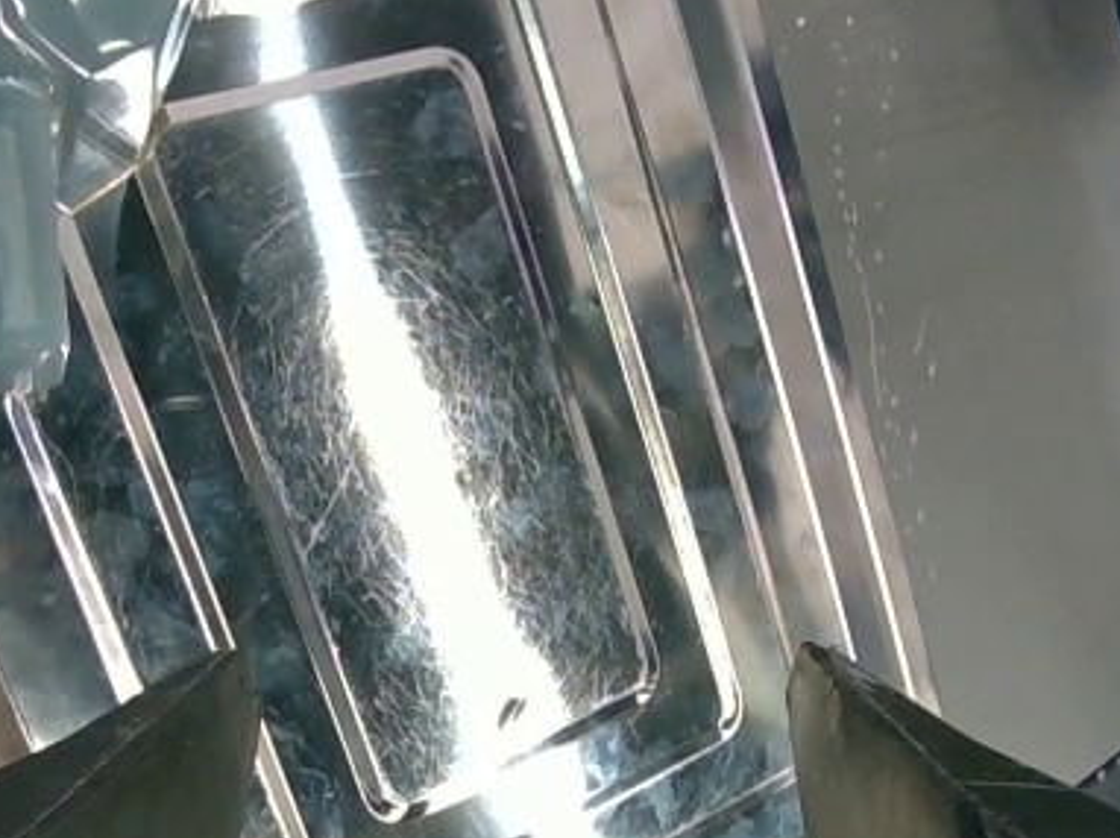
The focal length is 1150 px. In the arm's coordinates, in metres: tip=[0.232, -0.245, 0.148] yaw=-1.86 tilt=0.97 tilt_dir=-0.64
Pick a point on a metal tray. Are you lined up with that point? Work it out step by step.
Metal tray: at (452, 405)
Where the gripper would land if it went straight down: (268, 623)
Error right in the picture: about 0.047 m
Error up in the picture: about 0.054 m
Picture right, in the arm's axes = (cos(yaw), sin(yaw)) = (cos(-1.86), sin(-1.86)) = (-0.285, -0.958)
Picture up, in the arm's axes = (-sin(yaw), cos(yaw)) = (0.958, -0.285)
Move = error right * picture right + error up * picture up = 0.047 * (-0.285, -0.958) + 0.054 * (0.958, -0.285) = (0.038, -0.060) m
Goal = tip + move = (0.232, -0.245) + (0.038, -0.060) = (0.270, -0.305) m
Distance to move = sqrt(0.038^2 + (-0.060)^2) = 0.071 m
Lined up (within 0.02 m)? 0.071 >= 0.02, so no
